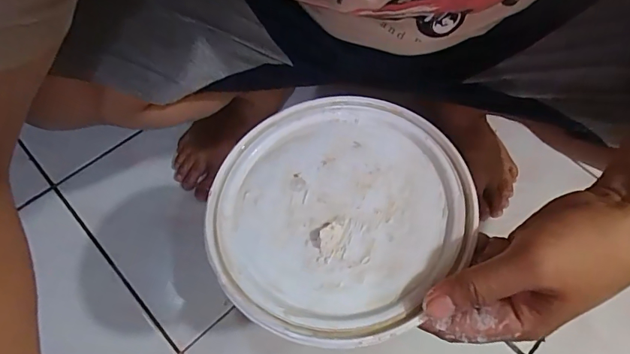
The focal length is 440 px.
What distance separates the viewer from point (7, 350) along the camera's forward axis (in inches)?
9.43

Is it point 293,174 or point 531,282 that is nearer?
point 531,282

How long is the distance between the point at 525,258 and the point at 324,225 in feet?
0.400

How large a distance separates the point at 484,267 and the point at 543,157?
1.722 ft

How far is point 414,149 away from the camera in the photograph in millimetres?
313

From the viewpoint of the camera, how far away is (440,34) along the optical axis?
1.121ft

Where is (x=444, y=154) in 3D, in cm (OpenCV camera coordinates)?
(9.2, -1.6, 30.6)

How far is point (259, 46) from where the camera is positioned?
0.377 m

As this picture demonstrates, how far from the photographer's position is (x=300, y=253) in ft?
0.937

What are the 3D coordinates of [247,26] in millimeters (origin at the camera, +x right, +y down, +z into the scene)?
(-56, -124, 359)

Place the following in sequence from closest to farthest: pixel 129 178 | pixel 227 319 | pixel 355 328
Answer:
pixel 355 328, pixel 227 319, pixel 129 178

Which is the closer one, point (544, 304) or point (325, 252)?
point (544, 304)

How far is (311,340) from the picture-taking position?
9.99 inches

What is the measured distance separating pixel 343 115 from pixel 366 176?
0.057m

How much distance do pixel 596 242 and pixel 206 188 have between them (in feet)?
1.653

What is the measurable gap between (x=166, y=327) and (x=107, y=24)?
0.403 meters

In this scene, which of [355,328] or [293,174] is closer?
[355,328]

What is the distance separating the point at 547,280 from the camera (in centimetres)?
21.8

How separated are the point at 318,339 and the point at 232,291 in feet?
0.199

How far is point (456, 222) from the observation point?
28.1cm

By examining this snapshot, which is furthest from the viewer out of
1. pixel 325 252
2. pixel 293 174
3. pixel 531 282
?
pixel 293 174

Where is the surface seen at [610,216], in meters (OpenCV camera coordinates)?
(0.158, 0.021, 0.227)

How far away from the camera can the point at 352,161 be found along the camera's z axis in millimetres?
318
